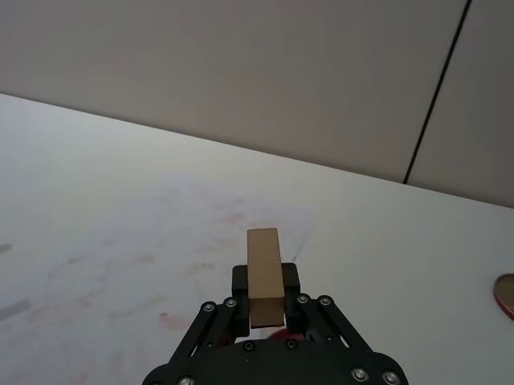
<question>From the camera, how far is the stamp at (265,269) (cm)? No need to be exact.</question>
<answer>I'd say 17 cm.</answer>
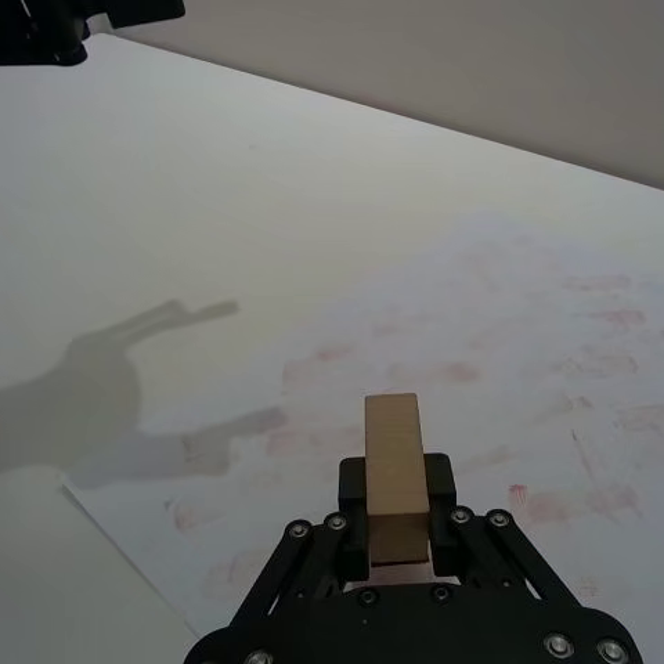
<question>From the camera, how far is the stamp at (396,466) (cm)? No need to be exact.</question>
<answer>I'd say 17 cm.</answer>
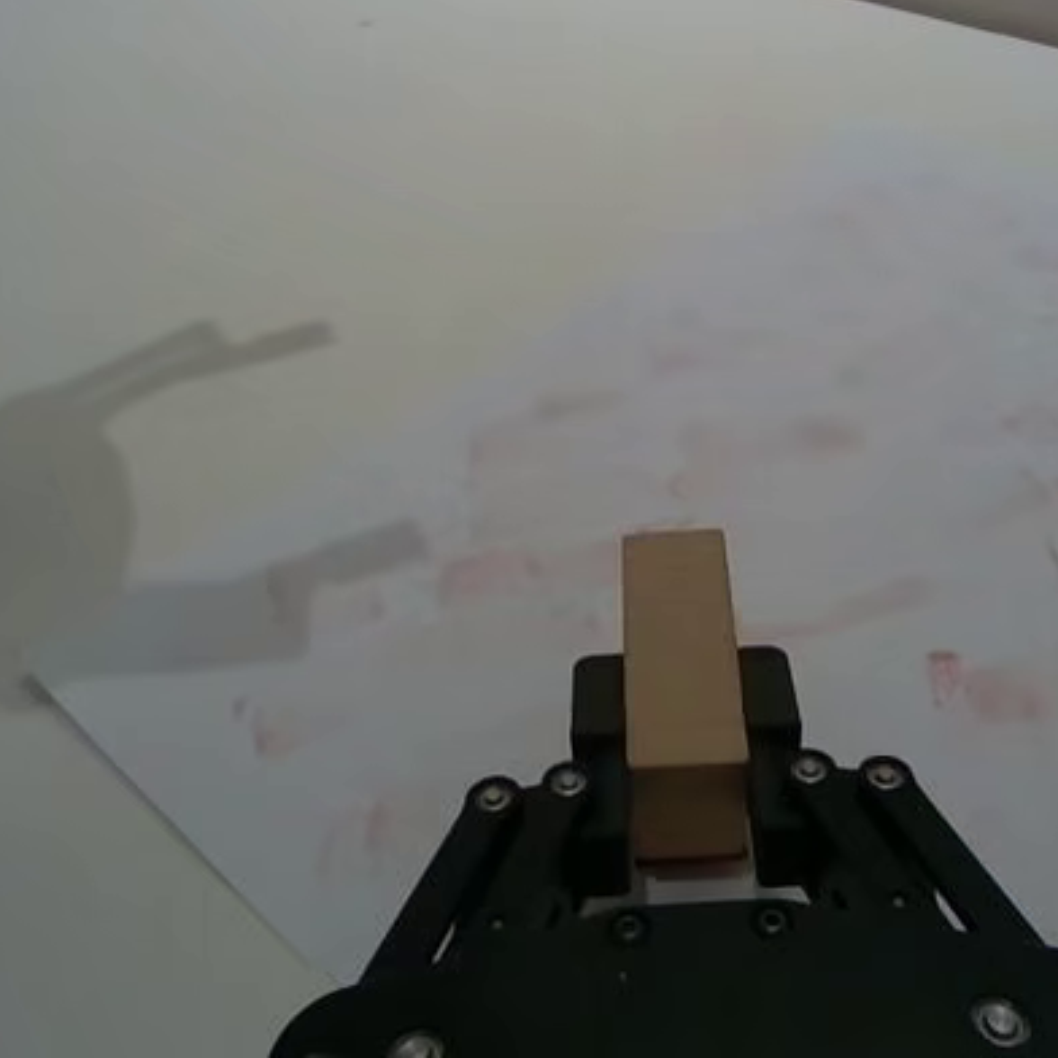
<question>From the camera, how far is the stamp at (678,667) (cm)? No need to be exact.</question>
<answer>I'd say 17 cm.</answer>
